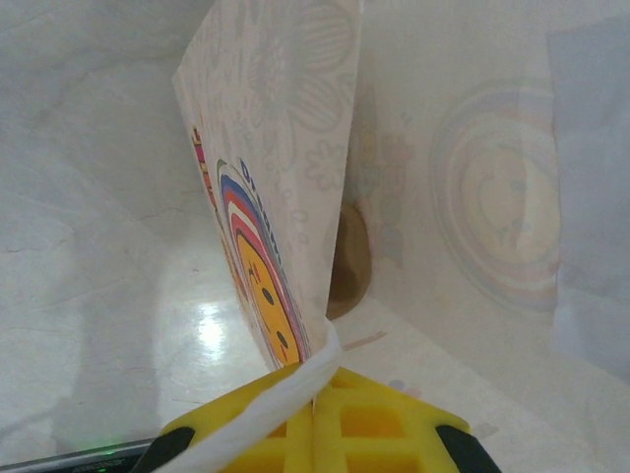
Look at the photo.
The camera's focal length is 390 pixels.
What's the 3D distance the point at [301, 220] to the point at [158, 29], in cm? Reply in plain English.
29.2 centimetres or so.
Estimate how far from the lens the point at [578, 222] is. (in cm) Reply in plain English.
I'd estimate 16.0 centimetres.
Find the distance between the point at [578, 222] and the point at [398, 89]. (in cm) Reply in plain English.
I'd say 10.2 centimetres.
the point at [301, 220] vs the point at [45, 456], which is further away
Reply in plain English.
The point at [45, 456] is further.
Please report the distance between the lens and the point at [158, 29]. (in cm) Reply in plain English.
Estimated at 29.0 centimetres.
Give the depth of the point at [398, 89] relative to the camera. (in cm) Reply in plain English.
The camera is 19.4 centimetres from the point at [398, 89].
How far into the scene is the point at [102, 432], counting from the camera, in cm? Reply in plain English.
37.9 centimetres or so.
If I'm looking through this camera, how far away is the point at [381, 446], in cm? Reply in plain English.
Close to 5.9 centimetres.
